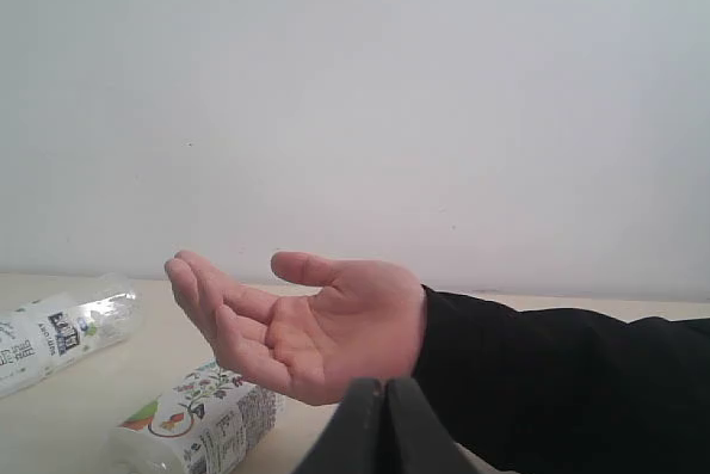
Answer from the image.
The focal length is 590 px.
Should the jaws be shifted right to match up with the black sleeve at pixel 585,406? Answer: Yes.
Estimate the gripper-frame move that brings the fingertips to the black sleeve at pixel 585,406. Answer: Right 10.1 centimeters, then down 9.6 centimeters, then forward 14.4 centimeters.
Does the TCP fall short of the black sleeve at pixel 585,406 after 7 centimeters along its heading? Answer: Yes.
